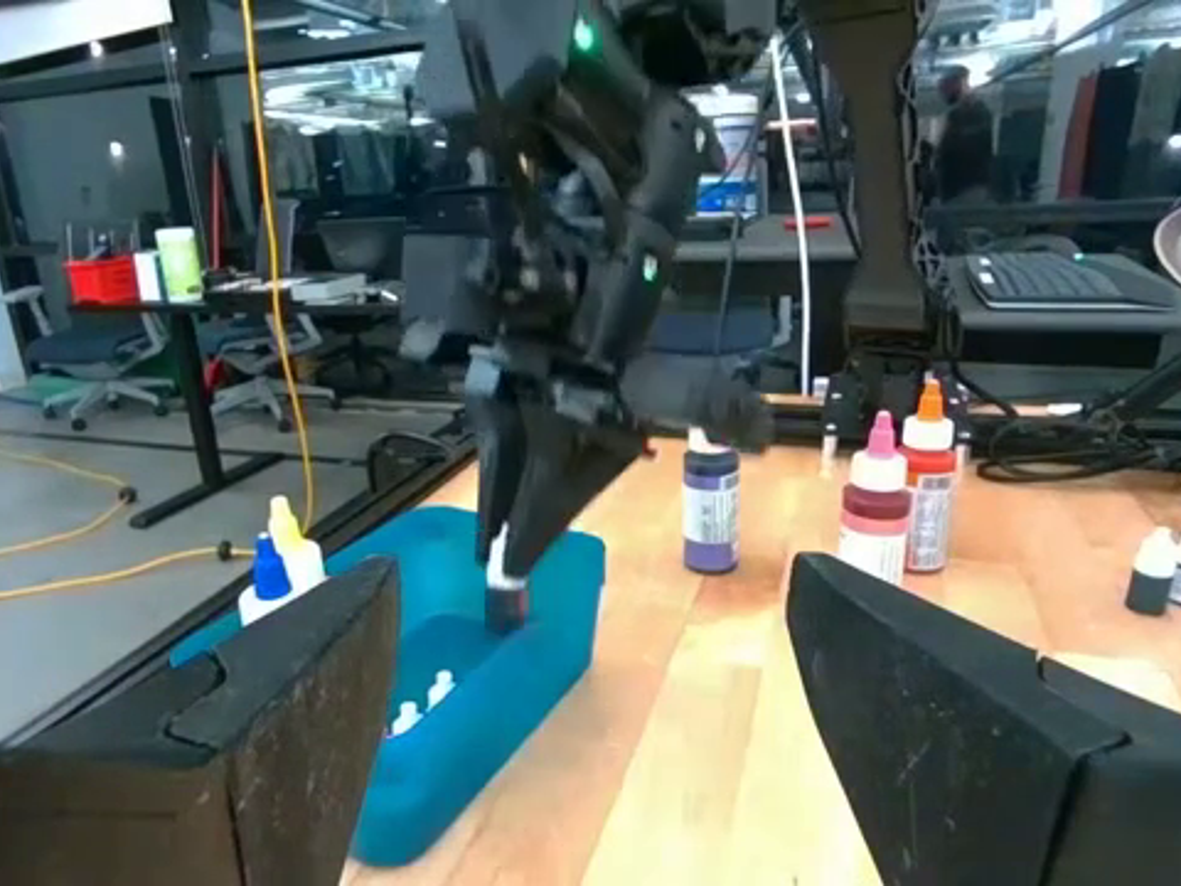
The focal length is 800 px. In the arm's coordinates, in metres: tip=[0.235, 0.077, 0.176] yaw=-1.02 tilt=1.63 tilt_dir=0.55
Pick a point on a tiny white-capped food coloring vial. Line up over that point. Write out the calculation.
Tiny white-capped food coloring vial: pixel (505, 586)
Going straight down, the gripper lands: below the picture
Gap right in the picture ≈ -0.025 m
Gap up in the picture ≈ 0.215 m
Picture right, in the arm's axes = (cos(yaw), sin(yaw)) = (cos(-1.02), sin(-1.02)) = (0.523, -0.852)
Picture up, in the arm's axes = (-sin(yaw), cos(yaw)) = (0.852, 0.523)
Move = gap right × picture right + gap up × picture up = -0.025 × (0.523, -0.852) + 0.215 × (0.852, 0.523) = (0.170, 0.134) m
Goal = tip + move = (0.235, 0.077) + (0.170, 0.134) = (0.405, 0.211) m
Length of the move = √(0.170² + 0.134²) = 0.216 m
Lined up before the move (within 0.02 m)? 0.216 ≥ 0.02, so no
